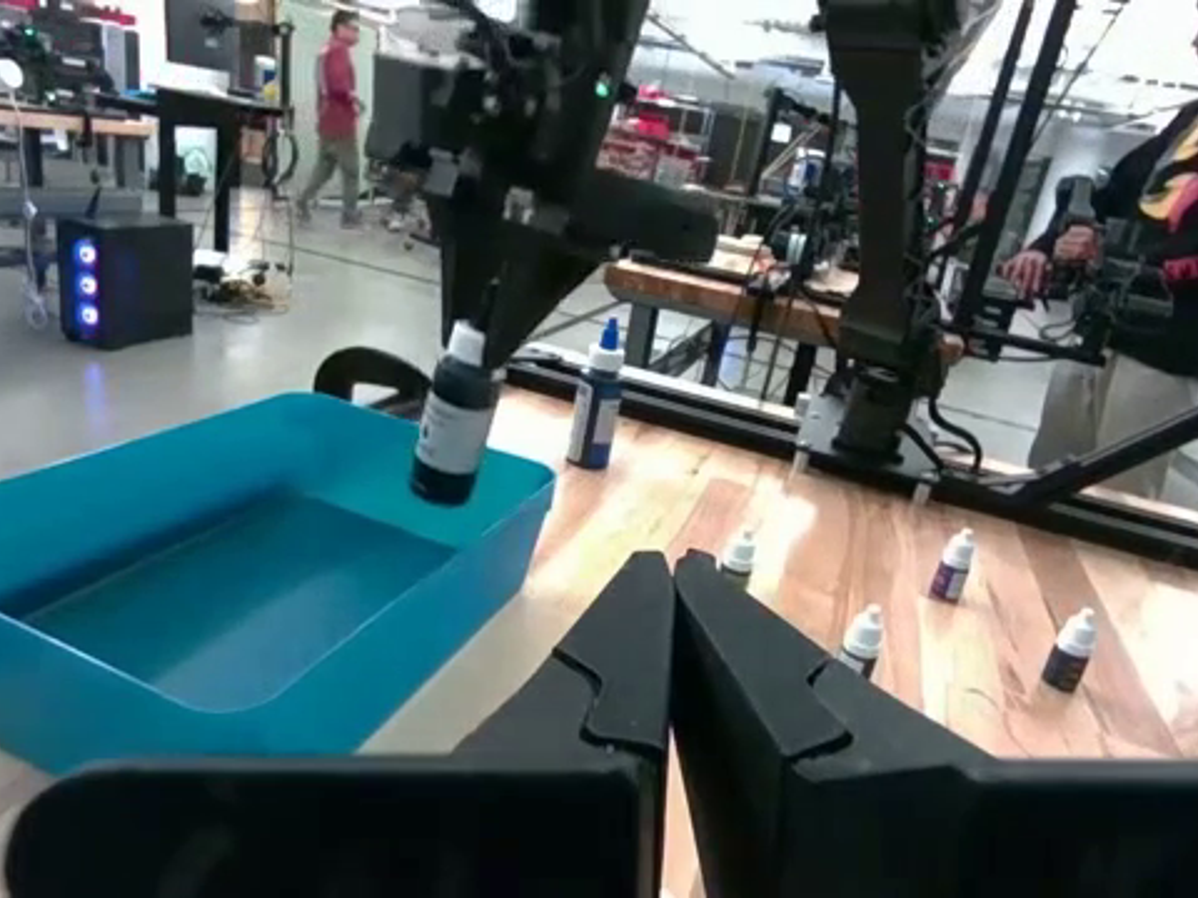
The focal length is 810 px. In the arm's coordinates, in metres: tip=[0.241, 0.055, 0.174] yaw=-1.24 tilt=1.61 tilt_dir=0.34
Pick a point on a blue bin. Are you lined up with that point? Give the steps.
Blue bin: pixel (203, 594)
Going straight down, the gripper lands: below the image
Gap right in the image ≈ -0.184 m
Gap up in the image ≈ 0.261 m
Image right, in the arm's axes = (cos(yaw), sin(yaw)) = (cos(-1.24), sin(-1.24)) = (0.325, -0.946)
Image up, in the arm's axes = (-sin(yaw), cos(yaw)) = (0.946, 0.325)
Move = gap right × image right + gap up × image up = -0.184 × (0.325, -0.946) + 0.261 × (0.946, 0.325) = (0.187, 0.259) m
New position = tip + move = (0.241, 0.055) + (0.187, 0.259) = (0.428, 0.314) m
Distance to move = √(0.187² + 0.259²) = 0.319 m
Lined up (within 0.02 m)? 0.319 ≥ 0.02, so no
